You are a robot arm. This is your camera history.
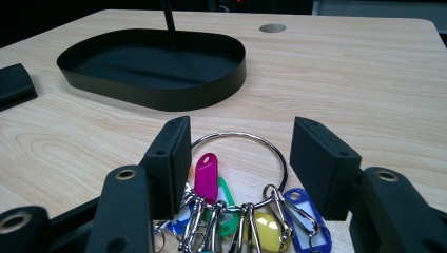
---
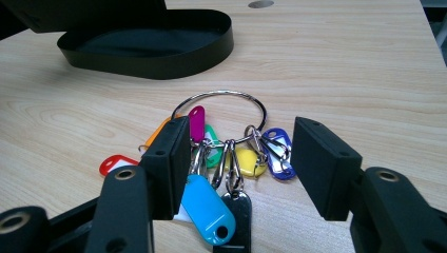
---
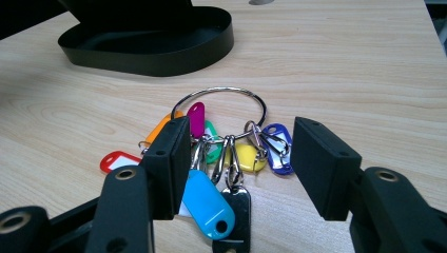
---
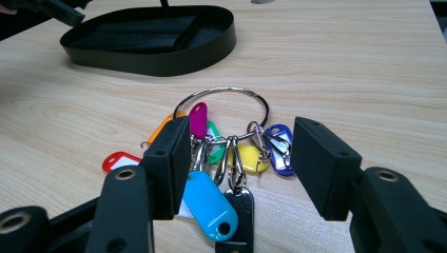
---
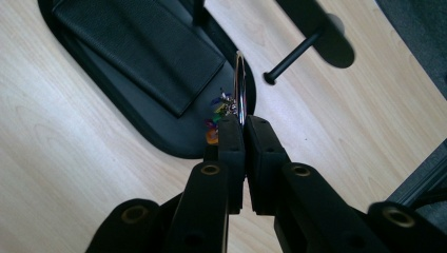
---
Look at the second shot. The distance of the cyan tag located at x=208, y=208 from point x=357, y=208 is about 8.8 centimetres.
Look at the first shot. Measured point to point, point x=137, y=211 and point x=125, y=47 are 43.0 centimetres apart.
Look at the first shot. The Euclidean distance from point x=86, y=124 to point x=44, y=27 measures 67.3 centimetres.
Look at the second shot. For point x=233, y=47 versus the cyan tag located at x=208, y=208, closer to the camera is the cyan tag located at x=208, y=208.
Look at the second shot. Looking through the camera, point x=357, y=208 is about 7.0 centimetres away.
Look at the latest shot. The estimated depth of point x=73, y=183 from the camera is 28.2 centimetres.
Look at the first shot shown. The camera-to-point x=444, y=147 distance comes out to 18.7 centimetres.
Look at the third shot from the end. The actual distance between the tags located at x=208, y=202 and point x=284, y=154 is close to 6.3 centimetres.
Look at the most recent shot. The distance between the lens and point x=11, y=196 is 27.3 centimetres.
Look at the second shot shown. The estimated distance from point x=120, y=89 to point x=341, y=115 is 24.5 centimetres.
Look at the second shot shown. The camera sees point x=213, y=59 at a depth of 28.2 centimetres.
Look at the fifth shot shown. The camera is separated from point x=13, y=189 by 27.3 centimetres.
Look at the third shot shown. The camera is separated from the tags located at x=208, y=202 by 13.8 centimetres.
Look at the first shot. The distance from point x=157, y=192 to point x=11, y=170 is 22.5 centimetres.
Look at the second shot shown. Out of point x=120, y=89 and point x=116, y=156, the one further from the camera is point x=120, y=89.
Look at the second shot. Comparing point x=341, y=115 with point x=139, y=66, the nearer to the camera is point x=341, y=115.
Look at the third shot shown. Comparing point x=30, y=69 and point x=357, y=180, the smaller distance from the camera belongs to point x=357, y=180.
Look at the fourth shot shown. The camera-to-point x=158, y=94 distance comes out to 25.5 centimetres.
